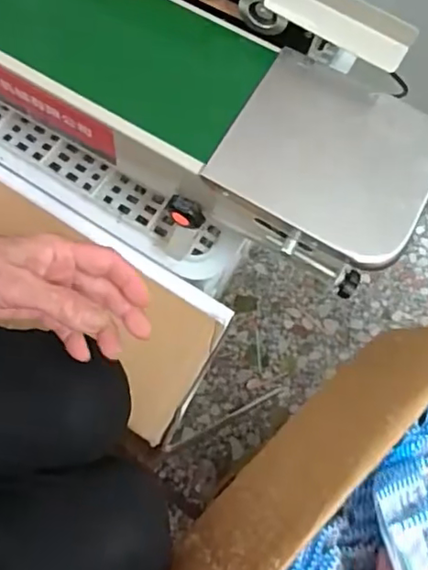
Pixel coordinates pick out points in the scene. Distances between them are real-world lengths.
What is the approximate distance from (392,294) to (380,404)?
1.641 feet

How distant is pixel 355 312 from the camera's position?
0.91 m

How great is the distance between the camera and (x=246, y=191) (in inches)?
17.58

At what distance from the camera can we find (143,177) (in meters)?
0.51

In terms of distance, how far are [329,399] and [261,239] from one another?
0.15 m

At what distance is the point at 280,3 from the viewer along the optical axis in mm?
462

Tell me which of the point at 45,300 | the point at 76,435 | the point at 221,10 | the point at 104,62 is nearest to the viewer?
the point at 45,300

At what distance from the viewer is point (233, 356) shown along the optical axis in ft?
2.84

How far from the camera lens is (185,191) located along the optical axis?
0.50m

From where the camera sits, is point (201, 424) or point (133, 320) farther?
point (201, 424)

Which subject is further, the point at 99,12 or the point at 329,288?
the point at 329,288

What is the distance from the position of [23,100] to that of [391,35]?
333 millimetres

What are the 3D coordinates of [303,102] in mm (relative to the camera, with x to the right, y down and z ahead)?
(79, -161, 482)

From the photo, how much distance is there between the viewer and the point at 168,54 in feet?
1.96

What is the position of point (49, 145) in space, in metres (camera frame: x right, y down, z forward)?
(-0.186, -0.158, 0.609)

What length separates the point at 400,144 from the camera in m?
0.47

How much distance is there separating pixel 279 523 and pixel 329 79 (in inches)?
14.04

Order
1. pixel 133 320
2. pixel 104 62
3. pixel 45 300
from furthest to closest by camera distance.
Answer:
pixel 104 62
pixel 133 320
pixel 45 300

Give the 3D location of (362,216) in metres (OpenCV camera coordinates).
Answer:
(0.115, -0.056, 0.452)

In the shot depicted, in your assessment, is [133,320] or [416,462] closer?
[133,320]

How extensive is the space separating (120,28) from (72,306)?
38.8 centimetres

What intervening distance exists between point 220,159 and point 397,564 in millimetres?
303

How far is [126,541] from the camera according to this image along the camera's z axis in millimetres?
424
